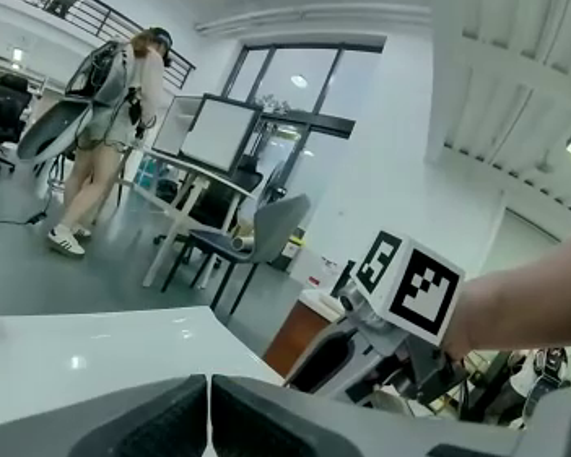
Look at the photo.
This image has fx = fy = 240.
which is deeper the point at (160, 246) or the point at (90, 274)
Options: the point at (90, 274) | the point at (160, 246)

the point at (160, 246)

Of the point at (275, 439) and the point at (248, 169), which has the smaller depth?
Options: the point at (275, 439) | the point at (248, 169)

the point at (275, 439)

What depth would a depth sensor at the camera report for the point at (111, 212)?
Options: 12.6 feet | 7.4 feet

7.4 feet

